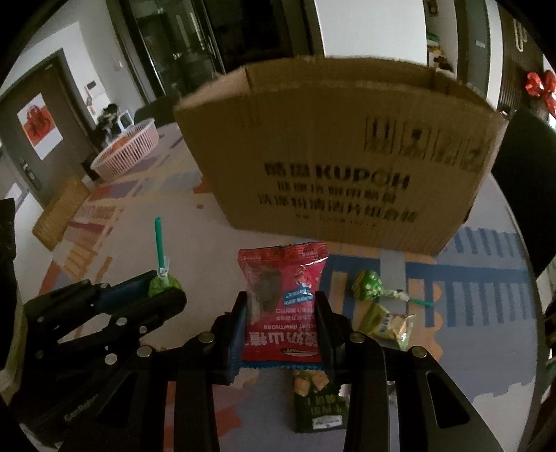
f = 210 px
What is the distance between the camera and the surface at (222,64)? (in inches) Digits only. 44.5
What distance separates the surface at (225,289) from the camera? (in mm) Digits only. 205
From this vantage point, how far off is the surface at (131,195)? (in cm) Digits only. 37.6
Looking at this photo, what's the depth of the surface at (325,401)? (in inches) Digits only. 4.7
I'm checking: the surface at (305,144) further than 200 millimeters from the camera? no
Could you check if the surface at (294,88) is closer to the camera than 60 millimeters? no
